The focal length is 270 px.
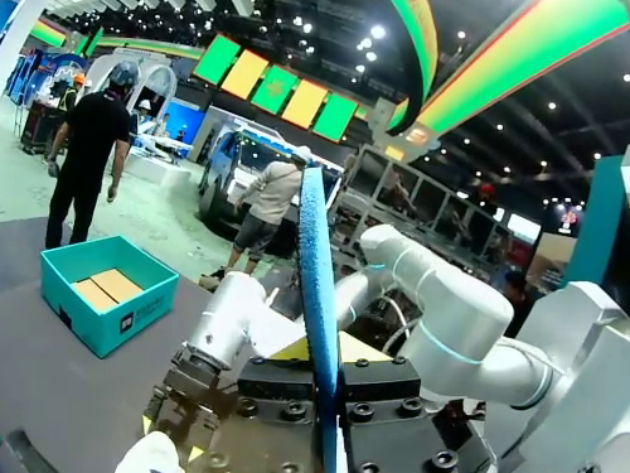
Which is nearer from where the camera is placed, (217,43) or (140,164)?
(140,164)

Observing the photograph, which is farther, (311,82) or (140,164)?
(311,82)

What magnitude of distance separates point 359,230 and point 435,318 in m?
2.02

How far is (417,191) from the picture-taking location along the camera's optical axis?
219.9 centimetres

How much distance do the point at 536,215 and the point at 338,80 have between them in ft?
21.06

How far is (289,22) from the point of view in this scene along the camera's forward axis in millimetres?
4656

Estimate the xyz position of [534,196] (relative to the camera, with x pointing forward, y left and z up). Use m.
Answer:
(5.290, -5.829, 1.101)

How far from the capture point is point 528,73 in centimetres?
263.7

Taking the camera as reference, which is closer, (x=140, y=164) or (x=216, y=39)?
(x=140, y=164)

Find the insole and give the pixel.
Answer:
[318,312]

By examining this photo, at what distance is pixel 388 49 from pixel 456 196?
397.2 cm

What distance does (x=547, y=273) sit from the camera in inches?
186.88

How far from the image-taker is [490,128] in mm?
4896

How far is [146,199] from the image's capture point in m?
4.05

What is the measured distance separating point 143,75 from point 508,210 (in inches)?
367.46

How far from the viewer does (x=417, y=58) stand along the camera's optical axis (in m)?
3.68

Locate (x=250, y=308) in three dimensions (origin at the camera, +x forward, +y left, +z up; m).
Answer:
(0.487, 0.125, -0.136)

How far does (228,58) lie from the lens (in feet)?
18.39
